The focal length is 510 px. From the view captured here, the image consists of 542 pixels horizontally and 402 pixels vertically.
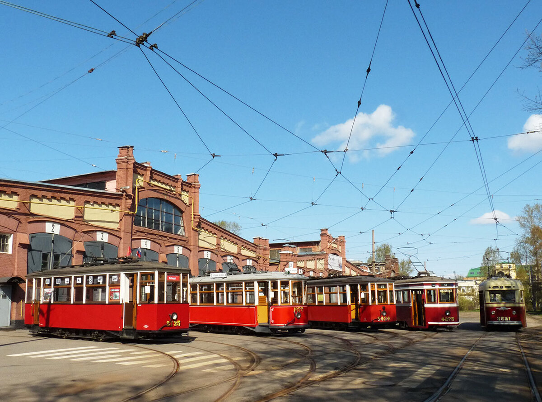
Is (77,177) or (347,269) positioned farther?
(347,269)

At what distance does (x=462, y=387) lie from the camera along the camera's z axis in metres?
9.53

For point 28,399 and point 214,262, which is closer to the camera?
point 28,399

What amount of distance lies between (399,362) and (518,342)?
7927 millimetres

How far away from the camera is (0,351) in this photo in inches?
598

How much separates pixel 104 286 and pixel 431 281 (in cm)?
1541

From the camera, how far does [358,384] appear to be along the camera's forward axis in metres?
9.80

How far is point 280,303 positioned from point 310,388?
12138 millimetres

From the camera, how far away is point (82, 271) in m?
19.6

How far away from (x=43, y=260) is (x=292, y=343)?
47.3 ft

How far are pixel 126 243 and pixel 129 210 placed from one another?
206 cm

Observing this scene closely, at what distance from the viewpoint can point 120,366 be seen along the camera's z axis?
1211cm

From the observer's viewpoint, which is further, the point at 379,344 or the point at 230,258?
the point at 230,258

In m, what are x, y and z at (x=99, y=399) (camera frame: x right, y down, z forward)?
(-2.86, 3.32, 8.47)

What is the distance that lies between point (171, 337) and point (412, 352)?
9.86 metres

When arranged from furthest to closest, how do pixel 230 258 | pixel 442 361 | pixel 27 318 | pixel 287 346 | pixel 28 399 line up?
pixel 230 258
pixel 27 318
pixel 287 346
pixel 442 361
pixel 28 399

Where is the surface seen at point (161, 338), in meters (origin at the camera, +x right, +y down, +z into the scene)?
(-4.34, 5.41, 20.03)

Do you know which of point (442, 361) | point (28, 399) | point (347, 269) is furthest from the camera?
point (347, 269)

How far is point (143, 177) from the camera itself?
32.5 metres

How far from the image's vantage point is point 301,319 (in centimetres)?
2181

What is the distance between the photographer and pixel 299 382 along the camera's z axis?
399 inches

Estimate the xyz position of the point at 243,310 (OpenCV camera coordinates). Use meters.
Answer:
(-1.22, 4.79, 22.23)

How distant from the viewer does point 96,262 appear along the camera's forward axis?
20484 millimetres
